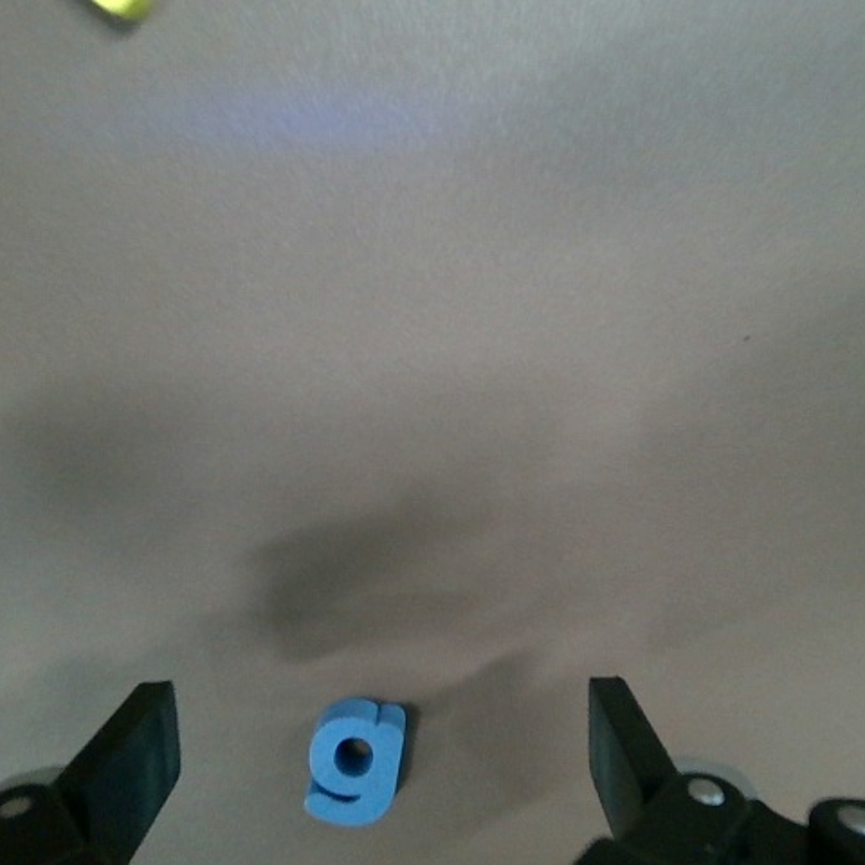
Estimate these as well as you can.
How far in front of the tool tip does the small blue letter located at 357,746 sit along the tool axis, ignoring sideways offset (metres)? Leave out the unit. 0.016
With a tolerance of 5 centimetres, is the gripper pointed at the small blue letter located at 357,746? yep
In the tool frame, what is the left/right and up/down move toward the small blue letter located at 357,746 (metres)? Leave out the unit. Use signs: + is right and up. (-0.008, -0.024)
